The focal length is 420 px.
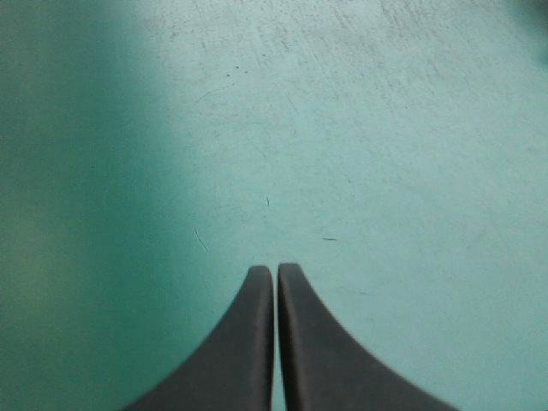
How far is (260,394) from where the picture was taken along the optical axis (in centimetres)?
6.2

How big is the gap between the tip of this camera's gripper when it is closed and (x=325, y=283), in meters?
0.15

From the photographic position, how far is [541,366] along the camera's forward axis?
23.8 centimetres

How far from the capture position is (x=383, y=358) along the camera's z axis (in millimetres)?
240

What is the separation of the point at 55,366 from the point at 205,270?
3.78 inches

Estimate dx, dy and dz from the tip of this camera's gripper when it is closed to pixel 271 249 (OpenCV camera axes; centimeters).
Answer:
(-0.1, 1.2, 15.9)

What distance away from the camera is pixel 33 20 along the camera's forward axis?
42.5 cm

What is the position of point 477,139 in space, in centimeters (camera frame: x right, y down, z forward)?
(16.4, -3.6, 33.8)

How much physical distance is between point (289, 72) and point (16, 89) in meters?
0.24

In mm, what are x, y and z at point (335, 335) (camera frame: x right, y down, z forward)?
(12, 28, 80)

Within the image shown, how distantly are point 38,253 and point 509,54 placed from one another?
428mm

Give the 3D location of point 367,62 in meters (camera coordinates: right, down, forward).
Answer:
(0.090, -0.113, 0.393)

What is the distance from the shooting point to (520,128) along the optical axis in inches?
13.61

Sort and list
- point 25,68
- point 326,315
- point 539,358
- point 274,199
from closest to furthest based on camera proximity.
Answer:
1. point 326,315
2. point 539,358
3. point 274,199
4. point 25,68

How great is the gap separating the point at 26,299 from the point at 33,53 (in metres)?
0.24

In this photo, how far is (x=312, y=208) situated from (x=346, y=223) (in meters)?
0.03

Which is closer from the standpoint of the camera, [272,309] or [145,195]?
[272,309]

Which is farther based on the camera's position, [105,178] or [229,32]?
[229,32]

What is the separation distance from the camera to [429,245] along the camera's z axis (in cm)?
28.1

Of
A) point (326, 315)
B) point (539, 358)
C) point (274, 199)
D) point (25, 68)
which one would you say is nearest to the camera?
point (326, 315)

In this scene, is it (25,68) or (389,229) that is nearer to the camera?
(389,229)

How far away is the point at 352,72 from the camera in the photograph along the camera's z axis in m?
0.39

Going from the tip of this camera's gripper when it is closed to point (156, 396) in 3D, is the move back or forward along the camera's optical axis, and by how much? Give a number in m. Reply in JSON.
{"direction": "back", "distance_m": 0.058}

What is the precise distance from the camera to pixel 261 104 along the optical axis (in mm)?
360

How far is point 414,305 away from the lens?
25.8 cm

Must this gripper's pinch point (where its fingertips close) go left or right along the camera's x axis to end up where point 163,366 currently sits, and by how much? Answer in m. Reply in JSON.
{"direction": "left", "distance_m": 0.061}
